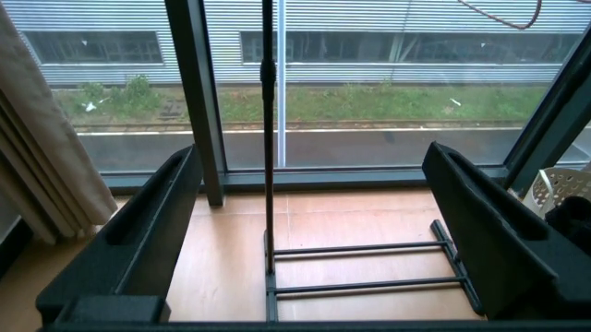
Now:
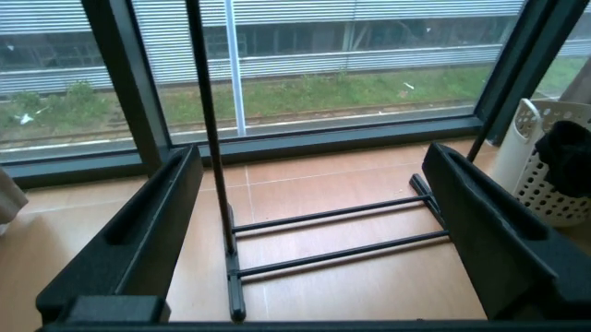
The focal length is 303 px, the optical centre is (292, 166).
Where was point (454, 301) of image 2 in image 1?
out of view
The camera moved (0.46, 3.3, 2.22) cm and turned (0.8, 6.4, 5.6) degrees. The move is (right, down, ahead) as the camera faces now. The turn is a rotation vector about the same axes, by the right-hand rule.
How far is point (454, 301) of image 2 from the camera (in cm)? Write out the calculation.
Match in image 1: out of view, so can't triangulate
Depth by eye ≈ 65.6 cm
